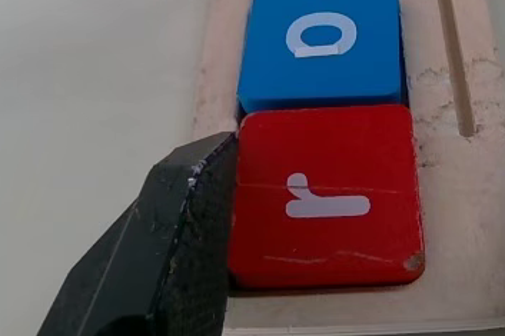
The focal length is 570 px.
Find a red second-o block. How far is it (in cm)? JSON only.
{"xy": [325, 193], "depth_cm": 9.7}
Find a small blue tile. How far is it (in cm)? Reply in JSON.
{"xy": [322, 42], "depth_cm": 11.6}
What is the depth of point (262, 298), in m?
0.09
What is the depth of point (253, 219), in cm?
9.5
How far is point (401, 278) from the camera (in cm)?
8.9
